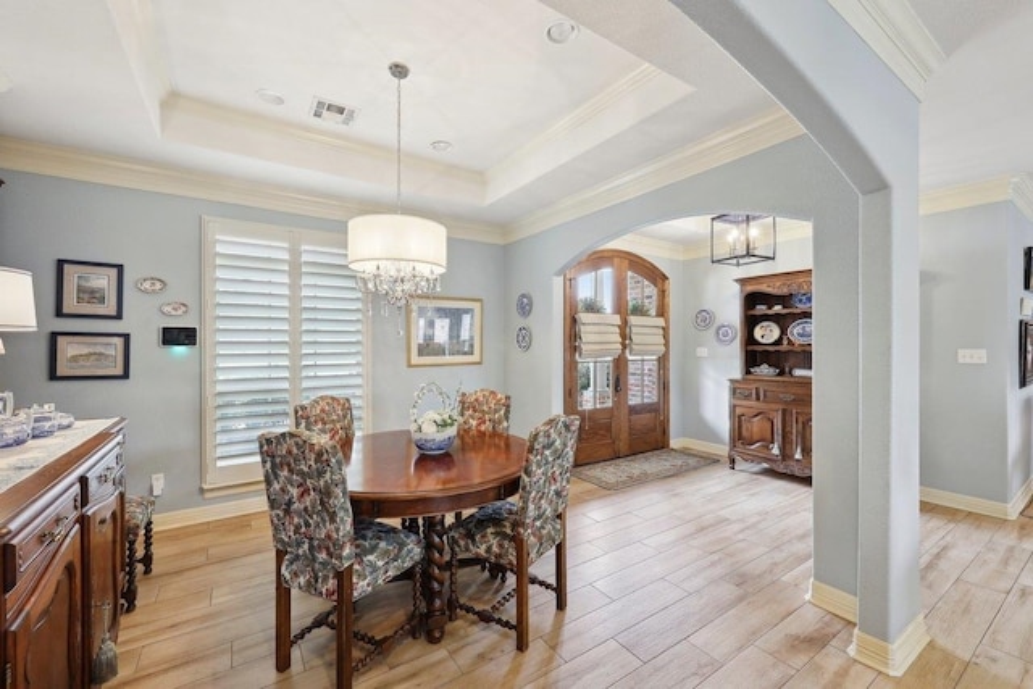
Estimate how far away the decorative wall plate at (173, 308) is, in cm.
336.9
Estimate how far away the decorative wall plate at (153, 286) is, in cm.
329.7
